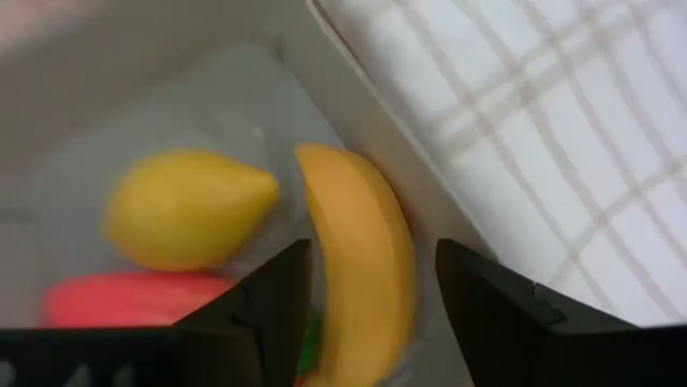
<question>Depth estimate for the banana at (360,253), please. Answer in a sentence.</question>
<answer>The banana at (360,253) sits about 11.5 cm away.</answer>
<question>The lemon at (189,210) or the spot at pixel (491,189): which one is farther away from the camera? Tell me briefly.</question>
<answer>the spot at pixel (491,189)</answer>
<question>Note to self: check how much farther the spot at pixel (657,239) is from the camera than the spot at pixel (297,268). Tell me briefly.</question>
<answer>6.1 cm behind.</answer>
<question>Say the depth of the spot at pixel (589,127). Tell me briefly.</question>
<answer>14.8 cm, roughly.</answer>
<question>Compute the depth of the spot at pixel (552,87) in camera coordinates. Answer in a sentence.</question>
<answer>That's 14.6 cm.</answer>
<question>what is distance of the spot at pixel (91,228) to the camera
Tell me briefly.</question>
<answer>Estimated at 14.0 cm.</answer>
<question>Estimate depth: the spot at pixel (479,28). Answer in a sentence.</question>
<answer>I'd say 14.4 cm.</answer>
